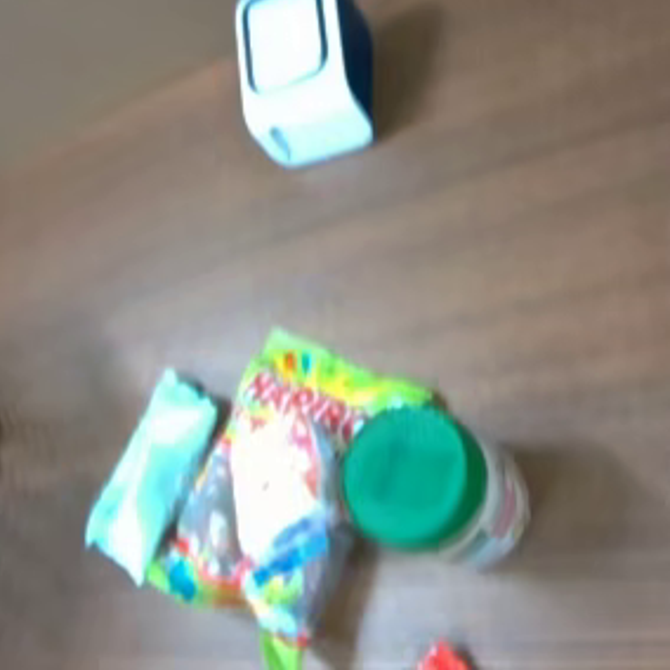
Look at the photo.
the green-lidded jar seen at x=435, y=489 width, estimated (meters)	0.059
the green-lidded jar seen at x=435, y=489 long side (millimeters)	96
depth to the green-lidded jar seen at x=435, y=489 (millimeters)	337
